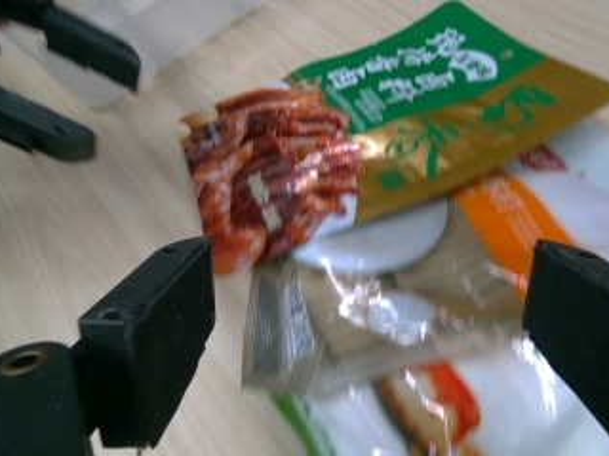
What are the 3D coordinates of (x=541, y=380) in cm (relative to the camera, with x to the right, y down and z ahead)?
(9.1, 5.9, 15.2)

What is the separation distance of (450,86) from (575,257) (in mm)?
195

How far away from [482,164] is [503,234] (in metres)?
0.043

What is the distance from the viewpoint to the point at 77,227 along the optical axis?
272mm

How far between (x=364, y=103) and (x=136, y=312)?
0.714 feet

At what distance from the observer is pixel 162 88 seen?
1.056ft

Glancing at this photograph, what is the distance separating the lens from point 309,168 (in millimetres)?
227

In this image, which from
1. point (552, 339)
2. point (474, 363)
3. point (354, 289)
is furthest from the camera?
point (354, 289)

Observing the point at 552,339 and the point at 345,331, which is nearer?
the point at 552,339

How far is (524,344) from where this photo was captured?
153 mm

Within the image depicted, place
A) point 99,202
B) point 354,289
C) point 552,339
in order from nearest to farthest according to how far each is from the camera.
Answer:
point 552,339, point 354,289, point 99,202

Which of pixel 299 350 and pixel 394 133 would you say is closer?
pixel 299 350

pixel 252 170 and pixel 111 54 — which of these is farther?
pixel 252 170

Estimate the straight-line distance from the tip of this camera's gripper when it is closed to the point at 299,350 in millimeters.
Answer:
68

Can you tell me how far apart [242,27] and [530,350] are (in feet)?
1.033

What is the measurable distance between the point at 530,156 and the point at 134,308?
22.1 cm

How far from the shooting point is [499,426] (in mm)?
146

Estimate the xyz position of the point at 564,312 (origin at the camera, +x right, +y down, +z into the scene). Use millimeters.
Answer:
(51, 17, 78)

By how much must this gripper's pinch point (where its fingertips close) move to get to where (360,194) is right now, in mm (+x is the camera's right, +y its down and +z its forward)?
(13, -23, 96)

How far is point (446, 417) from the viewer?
14.6cm

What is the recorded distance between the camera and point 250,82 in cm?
30.9

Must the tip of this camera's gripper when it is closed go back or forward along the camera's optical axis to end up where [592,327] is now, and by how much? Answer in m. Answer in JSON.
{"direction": "back", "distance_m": 0.041}

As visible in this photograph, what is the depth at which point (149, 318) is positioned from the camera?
6.7cm

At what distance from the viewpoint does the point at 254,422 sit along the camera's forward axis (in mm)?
198

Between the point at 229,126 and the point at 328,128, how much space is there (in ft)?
0.236

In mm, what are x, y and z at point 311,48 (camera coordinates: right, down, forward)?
(6, -138, 316)

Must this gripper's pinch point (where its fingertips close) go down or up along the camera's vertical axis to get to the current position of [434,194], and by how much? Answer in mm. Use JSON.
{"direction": "up", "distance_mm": 23}
